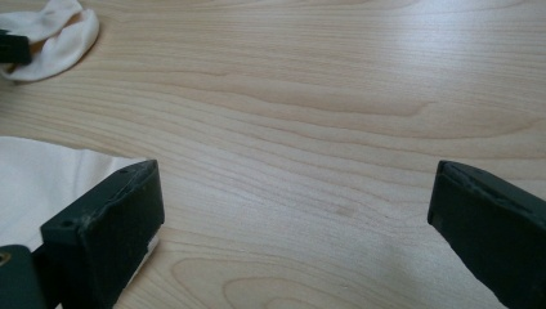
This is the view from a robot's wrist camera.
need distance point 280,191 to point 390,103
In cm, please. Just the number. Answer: 8.3
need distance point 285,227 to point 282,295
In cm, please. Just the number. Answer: 3.1
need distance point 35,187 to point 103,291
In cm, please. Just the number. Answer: 16.6
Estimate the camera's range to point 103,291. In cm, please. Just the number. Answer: 6.1
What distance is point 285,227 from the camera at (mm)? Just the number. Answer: 140
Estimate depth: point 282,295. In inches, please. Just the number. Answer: 4.9
